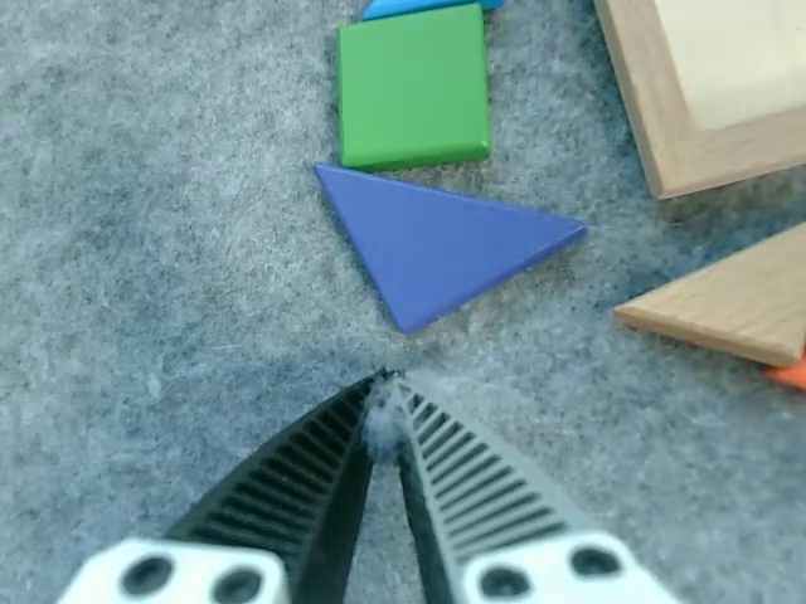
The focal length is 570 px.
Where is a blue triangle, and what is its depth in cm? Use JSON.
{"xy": [442, 246], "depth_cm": 12.7}
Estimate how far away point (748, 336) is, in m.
0.109
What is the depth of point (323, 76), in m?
0.145
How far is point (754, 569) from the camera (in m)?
0.117
